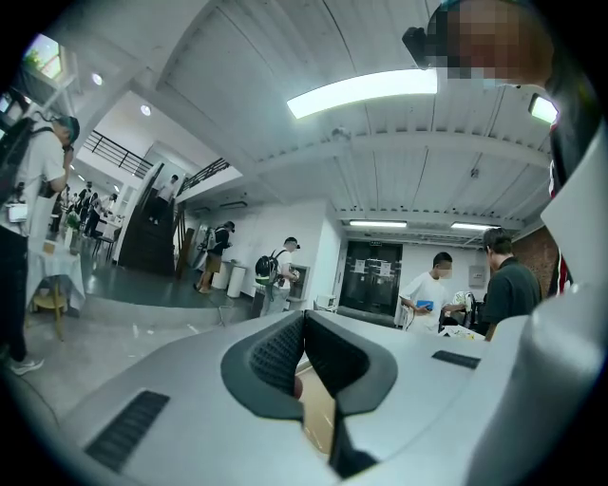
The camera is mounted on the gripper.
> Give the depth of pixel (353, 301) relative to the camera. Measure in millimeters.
It's 4774 mm away.
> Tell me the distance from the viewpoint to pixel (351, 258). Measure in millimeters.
Approximately 5248 mm.
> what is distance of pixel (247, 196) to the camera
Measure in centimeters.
It's about 400.7 cm away.
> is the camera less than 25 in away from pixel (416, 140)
no
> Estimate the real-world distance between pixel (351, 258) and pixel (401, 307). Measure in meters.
About 2.425 m apart.
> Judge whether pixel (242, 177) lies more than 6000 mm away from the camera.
no
